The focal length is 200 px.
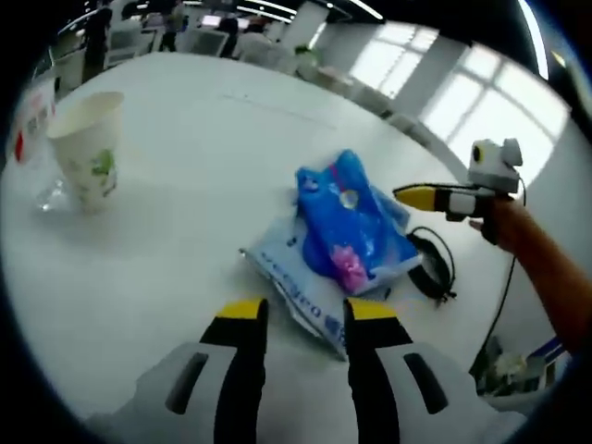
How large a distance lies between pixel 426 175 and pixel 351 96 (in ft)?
6.258

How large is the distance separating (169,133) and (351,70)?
4.678 meters

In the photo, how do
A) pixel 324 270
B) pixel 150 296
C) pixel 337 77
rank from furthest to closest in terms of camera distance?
pixel 337 77 → pixel 324 270 → pixel 150 296

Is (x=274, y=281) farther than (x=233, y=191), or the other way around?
(x=233, y=191)

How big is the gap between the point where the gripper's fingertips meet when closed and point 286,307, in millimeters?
17

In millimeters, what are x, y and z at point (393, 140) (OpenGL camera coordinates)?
(398, 340, -758)

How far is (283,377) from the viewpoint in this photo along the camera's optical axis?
93 millimetres

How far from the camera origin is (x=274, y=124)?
0.311 m

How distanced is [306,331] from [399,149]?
2.460ft

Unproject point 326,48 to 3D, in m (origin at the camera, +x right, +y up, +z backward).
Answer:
(0.663, 4.970, -4.187)

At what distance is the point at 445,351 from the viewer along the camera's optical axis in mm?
151

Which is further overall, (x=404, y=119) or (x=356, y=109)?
(x=404, y=119)

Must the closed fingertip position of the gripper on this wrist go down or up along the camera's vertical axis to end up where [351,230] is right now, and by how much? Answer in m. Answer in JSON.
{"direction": "up", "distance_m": 0.039}

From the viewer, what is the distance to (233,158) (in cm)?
20.7

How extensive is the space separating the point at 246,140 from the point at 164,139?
0.111 m

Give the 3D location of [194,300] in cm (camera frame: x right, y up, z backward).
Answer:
(-6.9, -5.3, -10.3)

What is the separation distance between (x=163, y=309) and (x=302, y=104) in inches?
21.34

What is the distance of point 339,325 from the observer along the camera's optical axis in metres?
0.121

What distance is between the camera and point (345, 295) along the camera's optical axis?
14.4 cm

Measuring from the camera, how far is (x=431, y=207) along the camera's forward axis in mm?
158

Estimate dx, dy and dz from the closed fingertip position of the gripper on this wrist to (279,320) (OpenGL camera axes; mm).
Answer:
(-14, -20, 4)

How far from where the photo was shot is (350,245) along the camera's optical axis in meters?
0.153

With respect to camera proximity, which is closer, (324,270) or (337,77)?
(324,270)

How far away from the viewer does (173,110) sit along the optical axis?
0.722 feet

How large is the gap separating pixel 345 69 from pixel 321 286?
4.973 metres

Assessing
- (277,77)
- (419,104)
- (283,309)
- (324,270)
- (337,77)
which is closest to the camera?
(283,309)

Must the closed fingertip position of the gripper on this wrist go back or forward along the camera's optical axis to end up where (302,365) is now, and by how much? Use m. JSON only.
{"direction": "back", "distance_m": 0.021}
